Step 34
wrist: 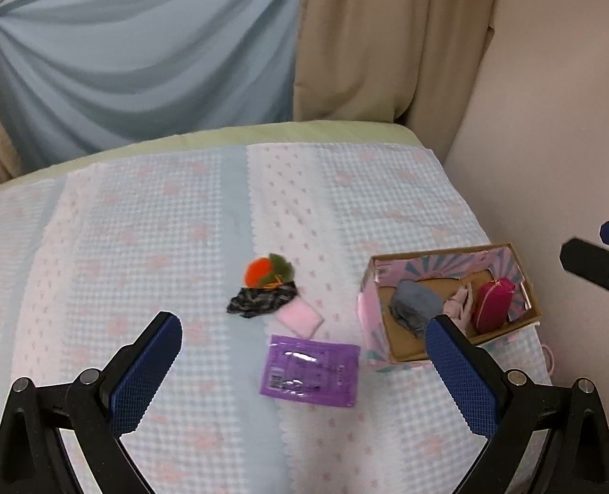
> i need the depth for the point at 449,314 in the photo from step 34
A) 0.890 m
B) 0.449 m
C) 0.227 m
B
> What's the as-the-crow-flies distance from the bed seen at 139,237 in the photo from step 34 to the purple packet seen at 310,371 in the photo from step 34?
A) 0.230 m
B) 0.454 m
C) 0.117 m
B
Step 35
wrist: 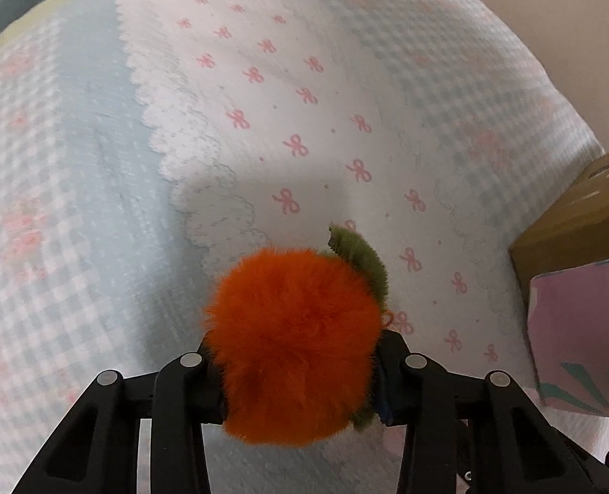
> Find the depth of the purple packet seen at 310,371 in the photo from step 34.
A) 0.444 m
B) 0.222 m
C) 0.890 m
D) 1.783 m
A
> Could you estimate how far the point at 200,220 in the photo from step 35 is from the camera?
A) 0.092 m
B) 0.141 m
B
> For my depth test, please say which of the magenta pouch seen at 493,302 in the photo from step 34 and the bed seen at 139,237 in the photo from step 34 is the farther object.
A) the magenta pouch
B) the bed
B
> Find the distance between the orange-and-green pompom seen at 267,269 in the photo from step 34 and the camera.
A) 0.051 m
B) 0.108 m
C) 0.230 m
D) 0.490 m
D
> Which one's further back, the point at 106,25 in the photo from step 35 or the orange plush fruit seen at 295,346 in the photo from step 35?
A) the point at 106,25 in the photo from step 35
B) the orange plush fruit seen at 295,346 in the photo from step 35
A
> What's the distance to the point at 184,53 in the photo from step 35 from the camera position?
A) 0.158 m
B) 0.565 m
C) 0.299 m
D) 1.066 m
A
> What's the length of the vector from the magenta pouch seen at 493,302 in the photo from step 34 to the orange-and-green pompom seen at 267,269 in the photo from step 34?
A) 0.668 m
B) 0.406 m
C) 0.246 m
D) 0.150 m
B
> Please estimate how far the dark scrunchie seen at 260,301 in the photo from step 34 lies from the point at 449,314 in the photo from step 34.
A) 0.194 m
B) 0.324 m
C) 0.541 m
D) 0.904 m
B
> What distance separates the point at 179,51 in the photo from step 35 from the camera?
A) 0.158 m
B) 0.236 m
A
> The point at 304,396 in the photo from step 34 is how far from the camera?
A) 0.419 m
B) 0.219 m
A
